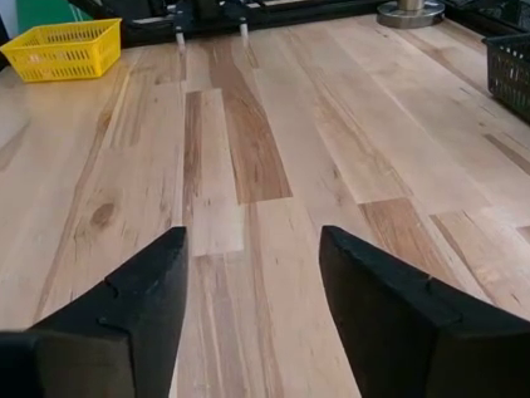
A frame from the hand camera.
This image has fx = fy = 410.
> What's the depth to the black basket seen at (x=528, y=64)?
Roughly 34.2 cm
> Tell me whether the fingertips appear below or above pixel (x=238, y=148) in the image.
Below
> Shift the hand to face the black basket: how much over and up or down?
Right: 25.0 cm; up: 2.3 cm
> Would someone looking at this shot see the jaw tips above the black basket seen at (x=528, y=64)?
No
